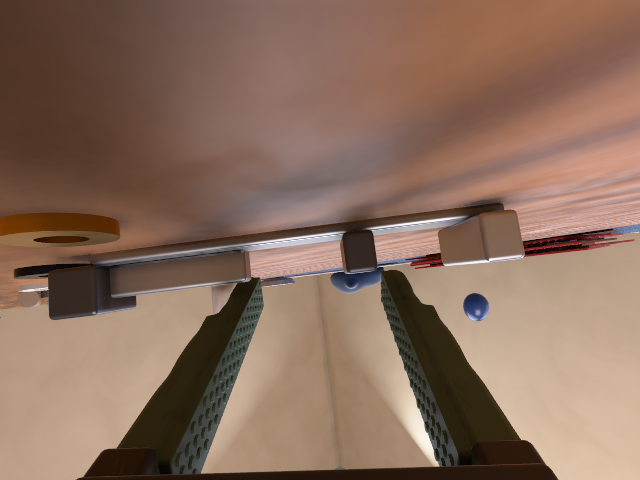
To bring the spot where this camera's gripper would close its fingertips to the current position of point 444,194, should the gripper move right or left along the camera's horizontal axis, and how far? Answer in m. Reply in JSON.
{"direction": "right", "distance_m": 0.038}

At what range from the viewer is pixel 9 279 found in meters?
0.193

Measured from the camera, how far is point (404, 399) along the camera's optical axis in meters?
2.720

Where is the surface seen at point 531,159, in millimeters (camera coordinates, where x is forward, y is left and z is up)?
(74, -48, 18)

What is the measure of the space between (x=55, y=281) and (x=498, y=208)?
0.178 metres

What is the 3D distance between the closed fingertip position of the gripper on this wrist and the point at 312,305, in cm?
337.9

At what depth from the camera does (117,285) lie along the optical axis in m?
0.137

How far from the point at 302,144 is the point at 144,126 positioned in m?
0.022

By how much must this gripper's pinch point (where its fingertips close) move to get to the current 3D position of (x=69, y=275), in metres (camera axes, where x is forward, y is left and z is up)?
(-0.037, 0.100, 0.011)

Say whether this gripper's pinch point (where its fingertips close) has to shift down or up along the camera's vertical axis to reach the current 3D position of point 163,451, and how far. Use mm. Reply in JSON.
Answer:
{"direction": "down", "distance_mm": 22}

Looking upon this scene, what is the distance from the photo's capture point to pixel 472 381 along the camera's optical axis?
0.280ft

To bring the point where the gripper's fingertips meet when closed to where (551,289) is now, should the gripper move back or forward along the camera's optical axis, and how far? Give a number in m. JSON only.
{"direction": "forward", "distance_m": 1.736}

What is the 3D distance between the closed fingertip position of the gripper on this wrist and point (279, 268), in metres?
0.365

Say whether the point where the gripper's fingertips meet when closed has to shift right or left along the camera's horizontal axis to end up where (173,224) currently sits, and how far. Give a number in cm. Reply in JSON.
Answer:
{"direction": "left", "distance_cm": 4.4}

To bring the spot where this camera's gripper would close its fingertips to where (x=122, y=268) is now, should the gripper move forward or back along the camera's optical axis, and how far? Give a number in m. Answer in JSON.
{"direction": "back", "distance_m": 0.029}

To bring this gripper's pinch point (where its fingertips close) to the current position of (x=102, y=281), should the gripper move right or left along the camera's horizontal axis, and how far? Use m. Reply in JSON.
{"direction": "left", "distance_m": 0.090}

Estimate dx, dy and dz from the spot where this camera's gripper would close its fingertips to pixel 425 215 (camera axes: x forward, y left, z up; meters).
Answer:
(-0.037, -0.041, 0.035)

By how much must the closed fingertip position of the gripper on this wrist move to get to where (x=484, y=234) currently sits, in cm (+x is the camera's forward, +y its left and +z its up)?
(-5.1, -5.8, 2.7)

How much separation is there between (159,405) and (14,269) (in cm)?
12.4

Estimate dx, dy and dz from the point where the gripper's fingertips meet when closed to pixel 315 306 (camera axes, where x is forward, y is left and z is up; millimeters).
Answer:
(3333, 49, -692)
